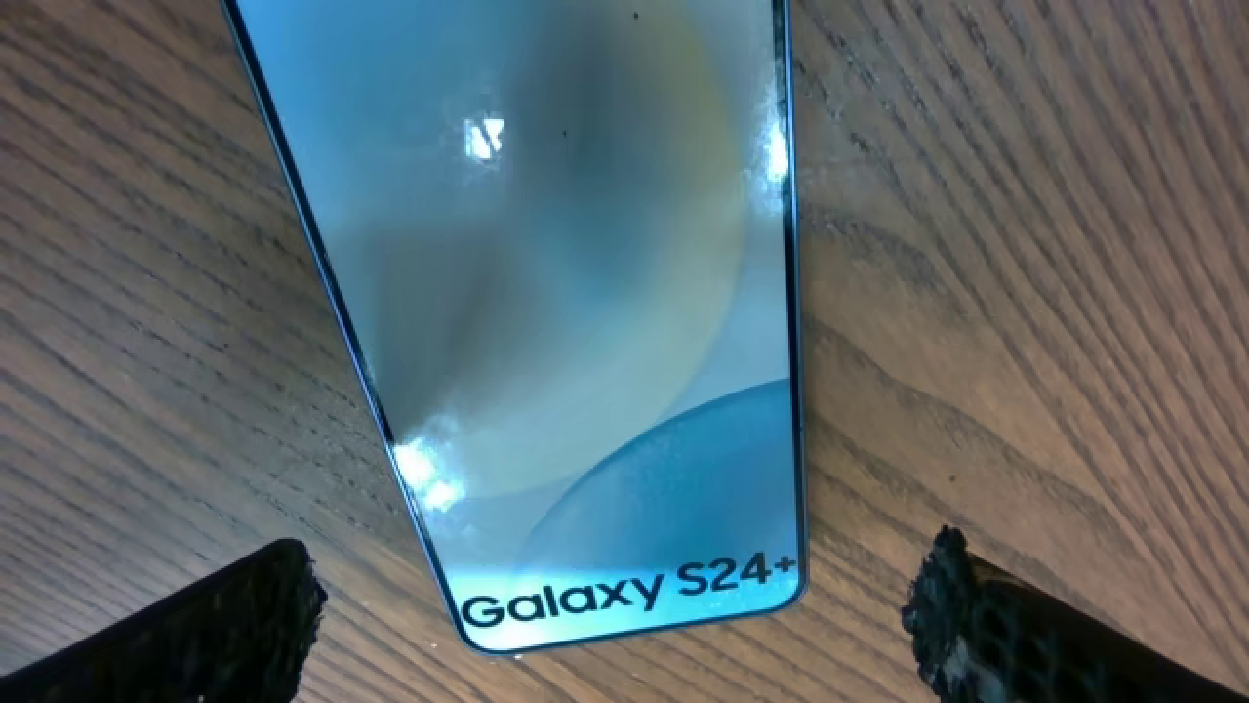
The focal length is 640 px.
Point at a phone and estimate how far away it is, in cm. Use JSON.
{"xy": [535, 145], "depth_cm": 9.4}
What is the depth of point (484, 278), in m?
0.10
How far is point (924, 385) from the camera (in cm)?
12.8
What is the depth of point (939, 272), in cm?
11.8
